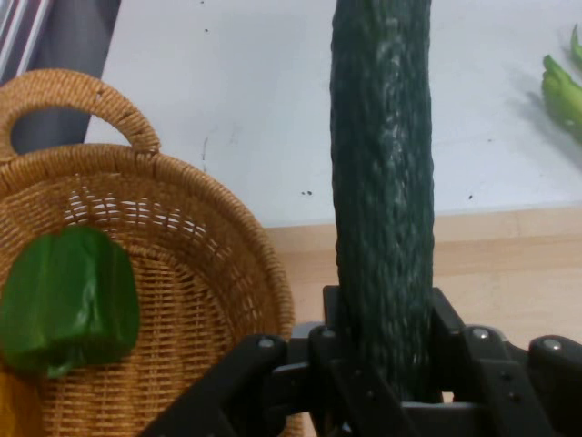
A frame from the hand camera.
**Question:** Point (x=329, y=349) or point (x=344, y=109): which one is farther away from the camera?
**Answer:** That's point (x=344, y=109).

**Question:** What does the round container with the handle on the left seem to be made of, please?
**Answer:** It seems to be made of woven wicker or a similar material.

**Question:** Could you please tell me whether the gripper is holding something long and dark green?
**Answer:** Yes, the gripper is holding a long, dark green object.

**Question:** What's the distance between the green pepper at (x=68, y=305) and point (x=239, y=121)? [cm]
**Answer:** ~20.6 cm

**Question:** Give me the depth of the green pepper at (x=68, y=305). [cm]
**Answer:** Somewhere near 30.1 cm.

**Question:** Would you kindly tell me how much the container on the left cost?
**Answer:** Sorry, the photo can't show that.

